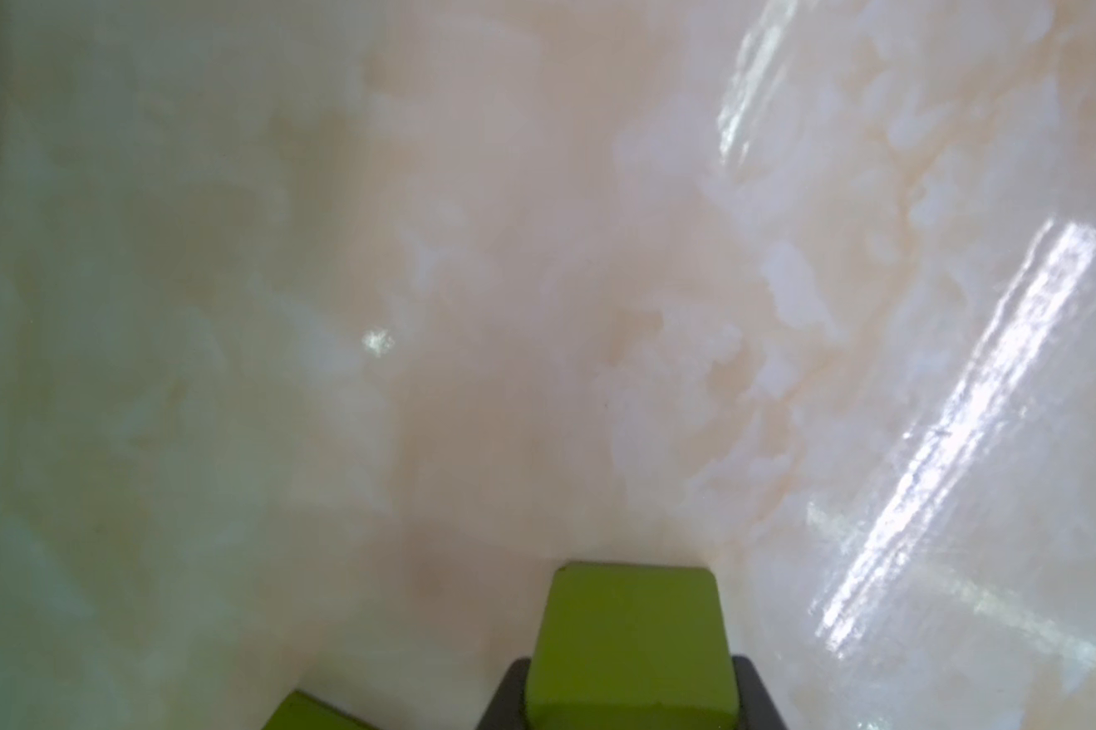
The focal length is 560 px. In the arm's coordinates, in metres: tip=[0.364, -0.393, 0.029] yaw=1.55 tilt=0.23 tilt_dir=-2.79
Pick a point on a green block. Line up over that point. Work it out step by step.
Green block: pixel (630, 674)
Where the gripper would land: (628, 683)
Offset right in the image ≈ 0.001 m
Offset up in the image ≈ 0.013 m
Image right, in the arm's axes = (cos(yaw), sin(yaw)) = (cos(1.55), sin(1.55)) = (0.021, 1.000)
Image up, in the arm's axes = (-sin(yaw), cos(yaw)) = (-1.000, 0.021)
Move = offset right * image right + offset up * image up = 0.001 * (0.021, 1.000) + 0.013 * (-1.000, 0.021) = (-0.013, 0.001) m
Goal = tip + move = (0.364, -0.393) + (-0.013, 0.001) = (0.351, -0.392) m
Length of the move = sqrt((-0.013)^2 + 0.001^2) = 0.013 m
Lined up already (within 0.02 m)? 0.013 < 0.02, so yes
